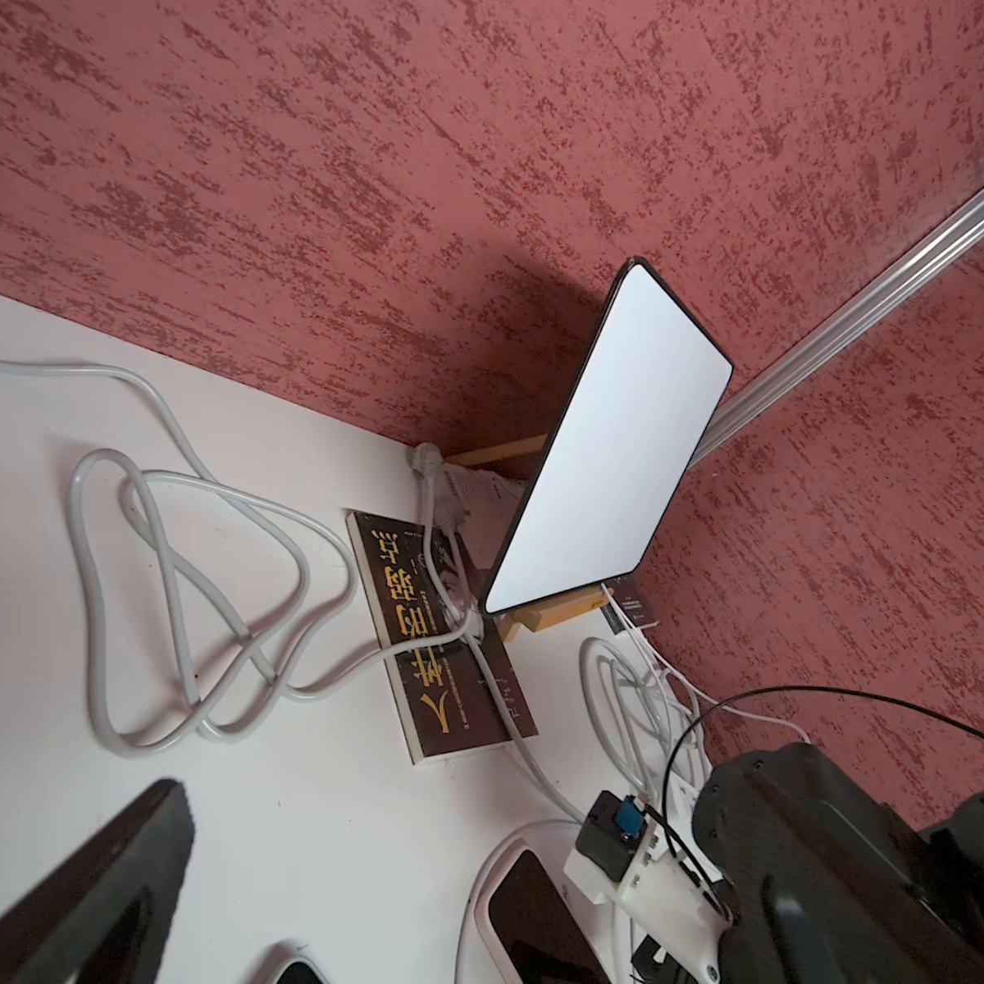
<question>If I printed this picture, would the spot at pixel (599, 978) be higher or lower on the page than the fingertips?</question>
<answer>lower</answer>
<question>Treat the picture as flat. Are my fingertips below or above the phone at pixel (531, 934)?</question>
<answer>above</answer>
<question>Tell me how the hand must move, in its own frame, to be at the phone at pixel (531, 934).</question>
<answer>right by 2.0 inches, then down by 13.1 inches, then forward by 5.6 inches</answer>
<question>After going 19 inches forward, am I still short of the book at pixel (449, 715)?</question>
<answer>no</answer>
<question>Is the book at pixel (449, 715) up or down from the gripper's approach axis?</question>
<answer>down</answer>
